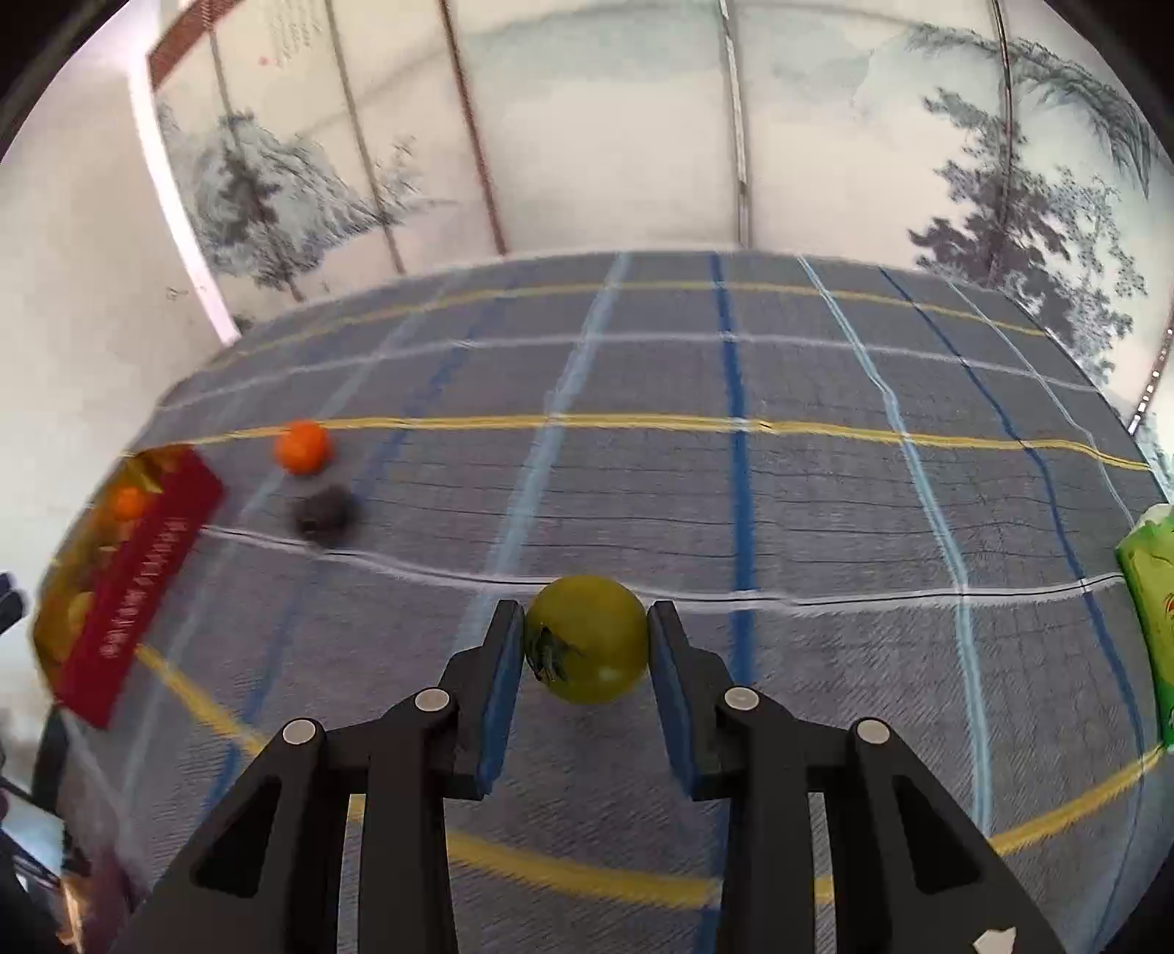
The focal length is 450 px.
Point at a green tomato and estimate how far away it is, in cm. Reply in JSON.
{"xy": [587, 638], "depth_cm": 11.1}
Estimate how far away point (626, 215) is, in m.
0.731
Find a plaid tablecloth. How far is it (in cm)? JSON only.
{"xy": [806, 499], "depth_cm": 19.3}
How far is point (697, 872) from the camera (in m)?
0.101
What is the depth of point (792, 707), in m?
0.132
